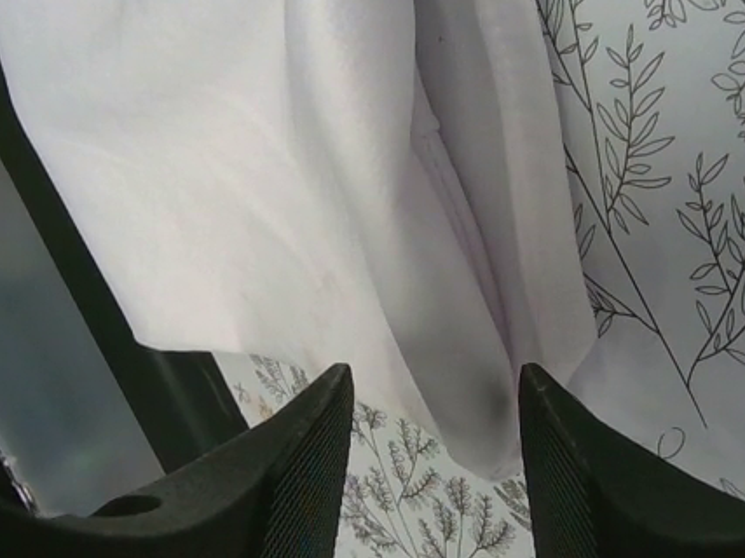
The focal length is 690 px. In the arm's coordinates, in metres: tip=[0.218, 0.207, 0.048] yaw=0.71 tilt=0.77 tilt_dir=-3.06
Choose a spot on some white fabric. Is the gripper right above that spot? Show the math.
White fabric: pixel (205, 21)
Going straight down, the gripper lands at: (433, 378)
Offset right in the image ≈ -0.063 m
Offset up in the image ≈ 0.070 m
Image right, in the arm's axes = (cos(yaw), sin(yaw)) = (cos(0.71), sin(0.71)) = (0.758, 0.652)
Image up, in the arm's axes = (-sin(yaw), cos(yaw)) = (-0.652, 0.758)
Move = offset right · image right + offset up · image up = -0.063 · (0.758, 0.652) + 0.070 · (-0.652, 0.758) = (-0.093, 0.012) m
Target = tip + move = (0.218, 0.207) + (-0.093, 0.012) = (0.125, 0.219) m
Distance to move = √((-0.093)² + 0.012²) = 0.094 m
Lined up (within 0.02 m)? 0.094 ≥ 0.02, so no
